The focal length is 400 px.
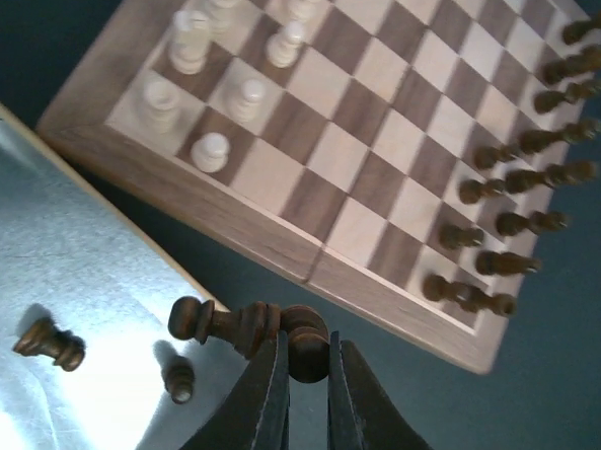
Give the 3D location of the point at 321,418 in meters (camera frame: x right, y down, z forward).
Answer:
(0.013, 0.116, 0.239)

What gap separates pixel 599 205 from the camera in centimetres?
33.9

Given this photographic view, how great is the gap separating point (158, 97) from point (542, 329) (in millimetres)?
318

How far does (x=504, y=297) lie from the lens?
0.22 meters

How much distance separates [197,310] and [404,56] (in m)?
0.20

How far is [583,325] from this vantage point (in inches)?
12.80

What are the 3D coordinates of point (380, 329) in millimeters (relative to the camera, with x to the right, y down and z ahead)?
(52, 67, 256)

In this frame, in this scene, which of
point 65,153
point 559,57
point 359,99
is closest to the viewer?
point 65,153

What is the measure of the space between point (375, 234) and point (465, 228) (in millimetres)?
67

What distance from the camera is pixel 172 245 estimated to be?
21.2 centimetres

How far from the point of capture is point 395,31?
0.24 metres

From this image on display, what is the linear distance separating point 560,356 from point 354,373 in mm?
324

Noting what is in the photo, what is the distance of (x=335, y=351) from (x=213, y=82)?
160 millimetres

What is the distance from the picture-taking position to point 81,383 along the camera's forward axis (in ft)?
0.63

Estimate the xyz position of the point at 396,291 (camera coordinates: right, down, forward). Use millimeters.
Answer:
(56, 39, 232)

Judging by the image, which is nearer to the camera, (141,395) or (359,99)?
(141,395)

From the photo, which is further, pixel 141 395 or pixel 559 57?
pixel 559 57

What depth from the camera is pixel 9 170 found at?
18.4 centimetres

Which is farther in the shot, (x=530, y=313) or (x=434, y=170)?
(x=530, y=313)

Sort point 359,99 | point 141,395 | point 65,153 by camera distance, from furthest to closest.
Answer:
point 359,99 → point 141,395 → point 65,153

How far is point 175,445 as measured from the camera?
0.21 metres

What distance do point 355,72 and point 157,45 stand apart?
107 mm

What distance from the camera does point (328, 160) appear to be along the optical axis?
219 millimetres
